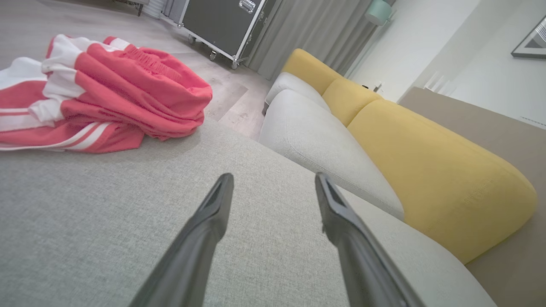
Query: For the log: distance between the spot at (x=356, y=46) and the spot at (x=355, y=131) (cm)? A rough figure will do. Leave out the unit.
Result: 245
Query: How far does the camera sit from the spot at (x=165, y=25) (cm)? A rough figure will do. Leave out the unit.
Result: 253
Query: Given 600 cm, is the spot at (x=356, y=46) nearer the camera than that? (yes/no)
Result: yes
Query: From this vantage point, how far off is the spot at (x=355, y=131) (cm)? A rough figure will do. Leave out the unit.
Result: 152
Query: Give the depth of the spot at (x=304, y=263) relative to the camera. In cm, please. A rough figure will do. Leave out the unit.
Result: 24
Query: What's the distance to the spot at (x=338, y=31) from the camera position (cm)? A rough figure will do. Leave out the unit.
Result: 314
